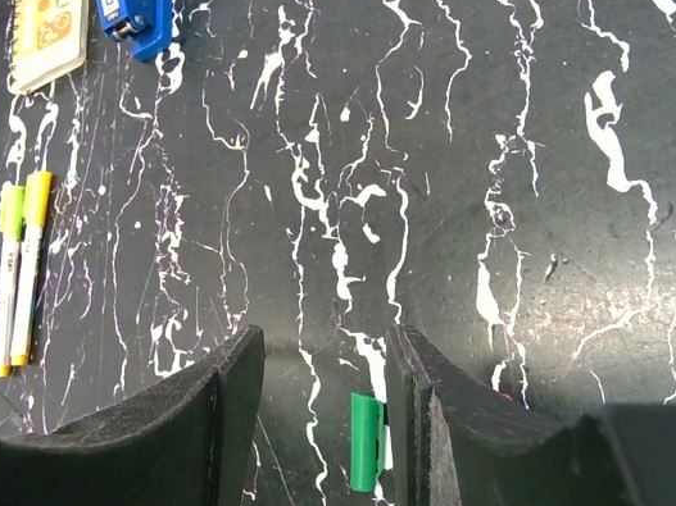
Operator: Is the pixel column number of the green cap at (12,199) lower than that of the image's centre column? Answer in JSON.
Robot: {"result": "yes"}
Operator: Which way, right or left, is the correct direction to pan the camera to centre the green cap at (12,199)? Answer in JSON.
Robot: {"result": "left"}
